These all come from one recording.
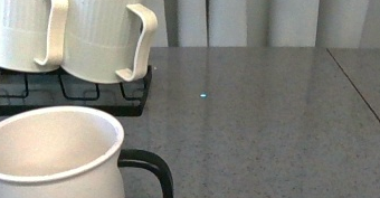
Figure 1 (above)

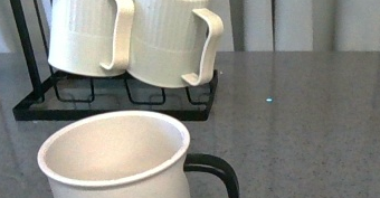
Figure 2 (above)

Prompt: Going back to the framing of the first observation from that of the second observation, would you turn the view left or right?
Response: Right

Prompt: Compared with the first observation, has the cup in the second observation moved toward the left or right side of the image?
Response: Right

